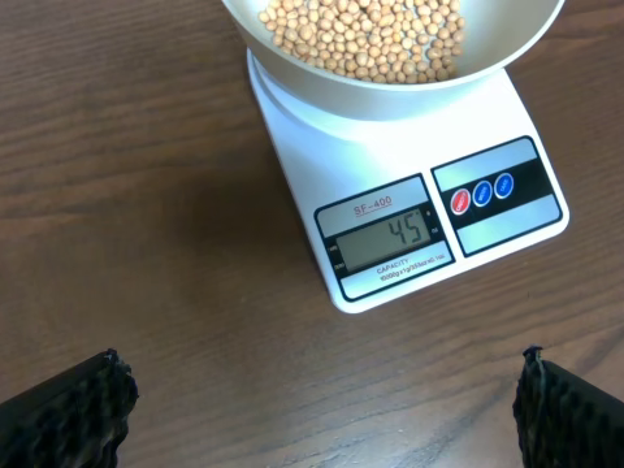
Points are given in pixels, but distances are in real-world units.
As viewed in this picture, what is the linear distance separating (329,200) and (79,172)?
155 millimetres

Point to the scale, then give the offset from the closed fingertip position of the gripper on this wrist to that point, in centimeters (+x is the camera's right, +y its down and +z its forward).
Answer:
[410, 221], offset (5.3, -4.1, 14.4)

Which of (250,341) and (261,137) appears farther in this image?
(261,137)

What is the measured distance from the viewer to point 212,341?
0.241m

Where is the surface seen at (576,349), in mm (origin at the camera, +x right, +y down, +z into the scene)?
(156, 68, 241)

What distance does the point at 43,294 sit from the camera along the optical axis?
0.806 ft

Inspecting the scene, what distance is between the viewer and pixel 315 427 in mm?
230

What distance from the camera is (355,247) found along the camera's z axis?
23.6 cm

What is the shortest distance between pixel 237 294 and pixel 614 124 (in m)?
0.272

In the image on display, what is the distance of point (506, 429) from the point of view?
230 mm

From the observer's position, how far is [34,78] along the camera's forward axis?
0.911ft

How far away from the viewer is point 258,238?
0.835 feet

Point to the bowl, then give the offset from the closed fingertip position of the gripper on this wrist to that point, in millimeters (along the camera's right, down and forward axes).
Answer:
(393, 59), offset (42, -131, 137)

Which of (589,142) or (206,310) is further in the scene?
(589,142)

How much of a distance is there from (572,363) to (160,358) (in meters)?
0.237

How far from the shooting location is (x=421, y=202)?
0.241 meters

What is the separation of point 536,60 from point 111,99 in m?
0.287

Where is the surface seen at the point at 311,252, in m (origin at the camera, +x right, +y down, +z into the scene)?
(0.000, 0.011, 0.253)
